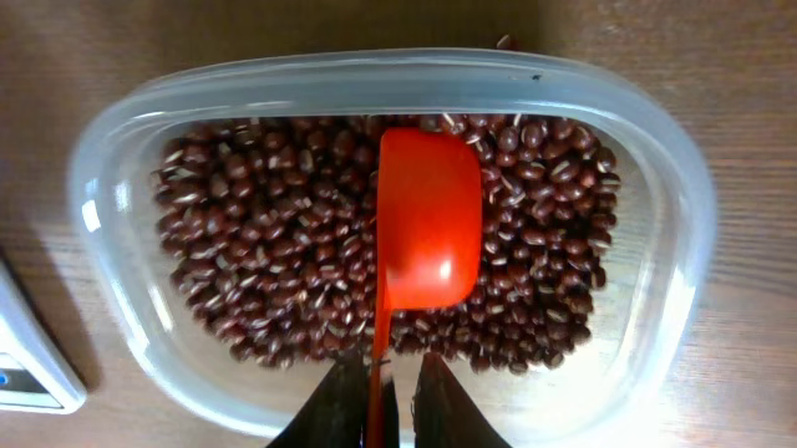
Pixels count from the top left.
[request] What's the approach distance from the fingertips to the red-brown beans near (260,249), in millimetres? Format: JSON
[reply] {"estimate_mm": 39}
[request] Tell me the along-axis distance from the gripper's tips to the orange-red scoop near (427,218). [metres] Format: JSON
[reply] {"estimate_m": 0.027}
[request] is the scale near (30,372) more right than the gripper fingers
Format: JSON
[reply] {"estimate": false}
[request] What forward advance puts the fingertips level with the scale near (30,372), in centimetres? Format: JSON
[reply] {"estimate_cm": 10.4}
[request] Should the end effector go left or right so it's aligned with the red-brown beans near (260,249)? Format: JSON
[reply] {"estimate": "left"}
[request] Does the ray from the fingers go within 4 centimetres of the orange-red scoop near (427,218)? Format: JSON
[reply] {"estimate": true}
